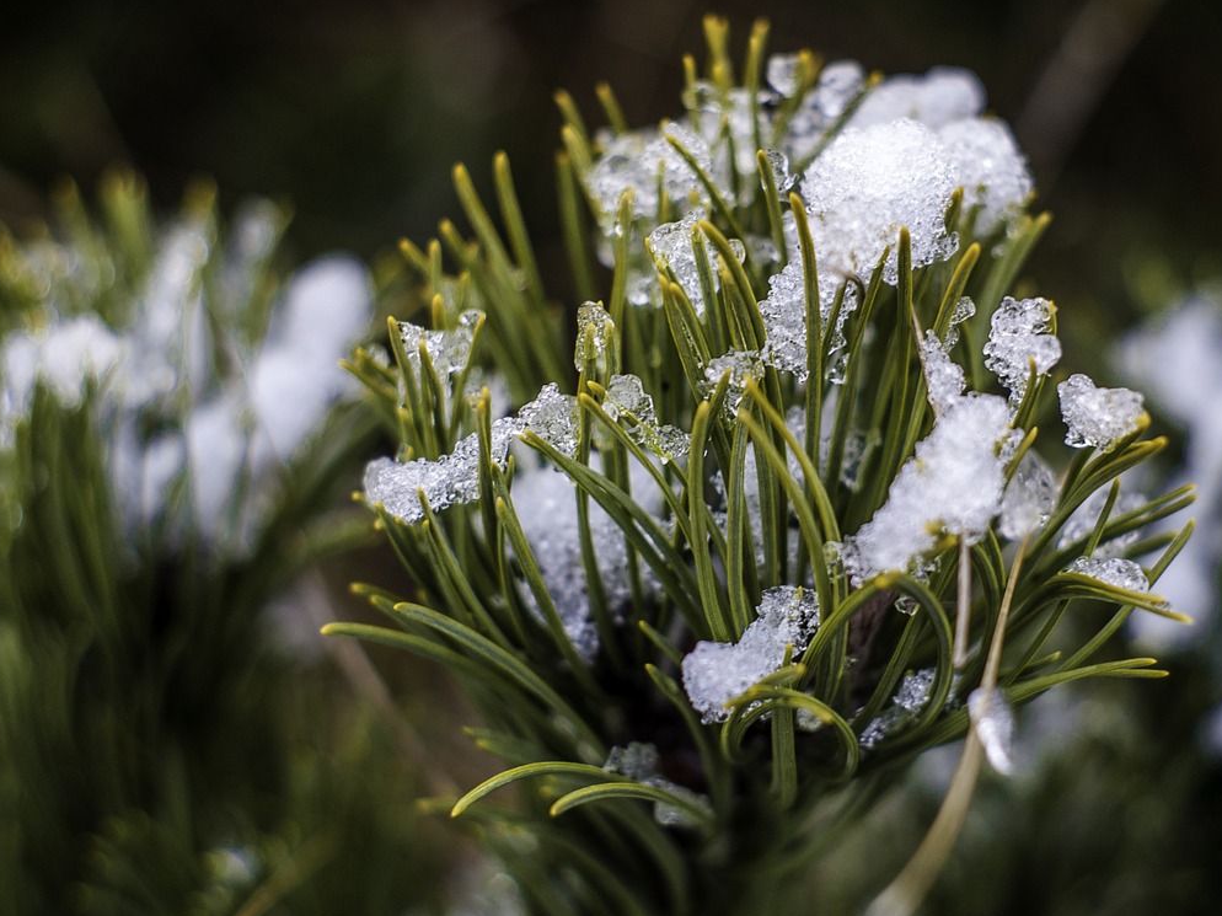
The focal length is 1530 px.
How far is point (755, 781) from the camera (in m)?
0.15
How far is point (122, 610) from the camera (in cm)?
18.9
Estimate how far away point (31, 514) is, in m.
0.18
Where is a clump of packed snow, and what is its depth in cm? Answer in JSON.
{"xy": [861, 223], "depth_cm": 13.9}
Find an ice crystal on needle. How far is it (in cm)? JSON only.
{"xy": [681, 255], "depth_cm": 14.3}
